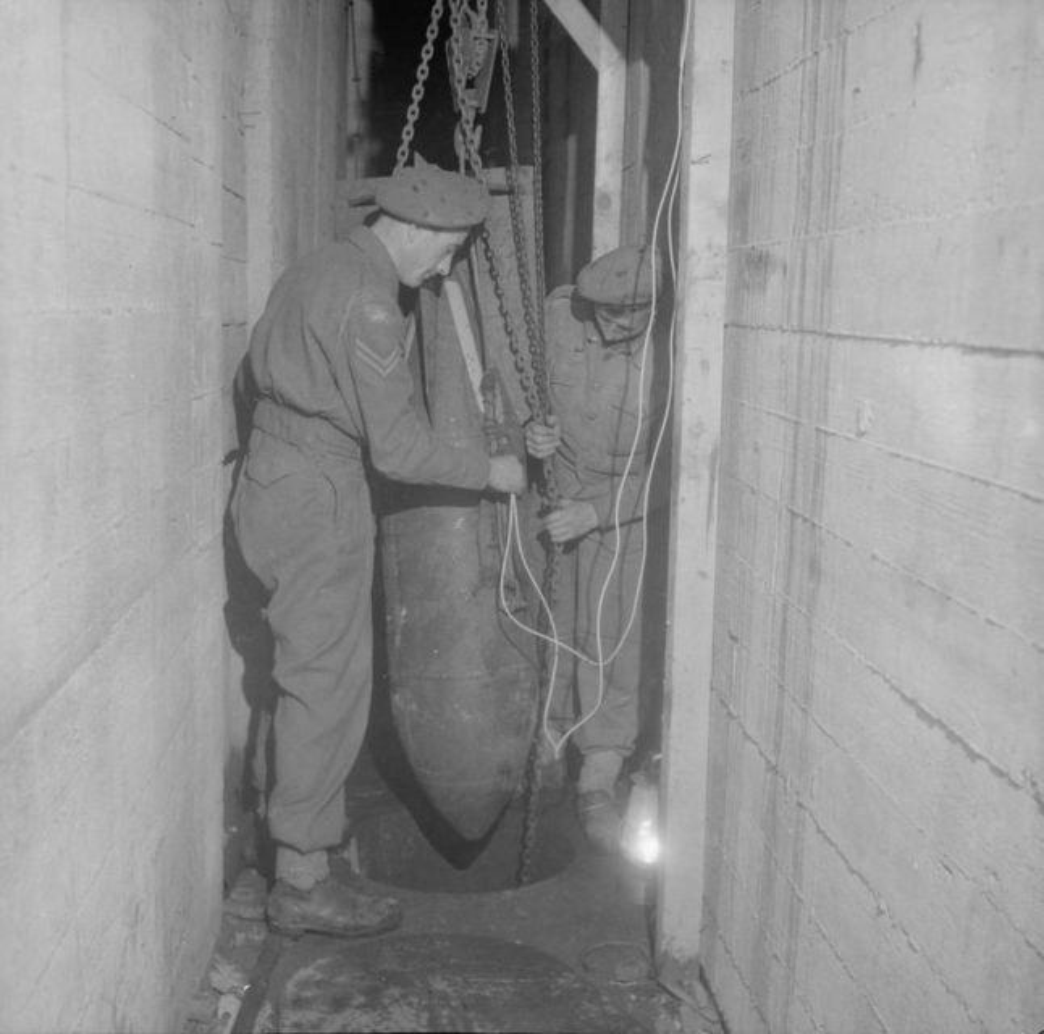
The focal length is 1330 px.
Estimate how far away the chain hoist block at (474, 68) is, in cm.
448.0
